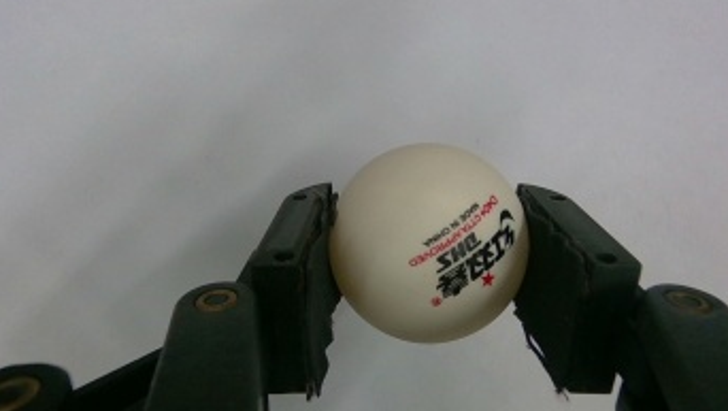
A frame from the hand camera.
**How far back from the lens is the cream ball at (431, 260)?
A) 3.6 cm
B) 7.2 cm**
B

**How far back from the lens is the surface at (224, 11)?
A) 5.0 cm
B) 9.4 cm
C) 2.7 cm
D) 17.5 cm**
D

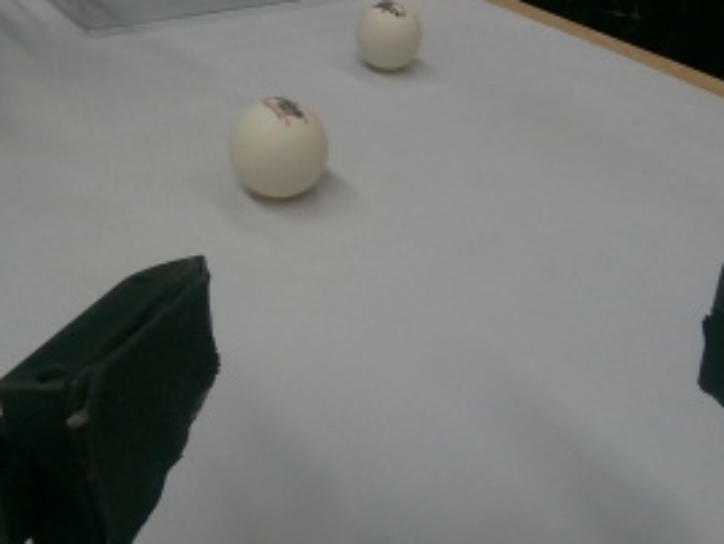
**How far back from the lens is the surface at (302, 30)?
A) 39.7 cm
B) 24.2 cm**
A

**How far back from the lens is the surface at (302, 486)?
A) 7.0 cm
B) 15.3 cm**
B

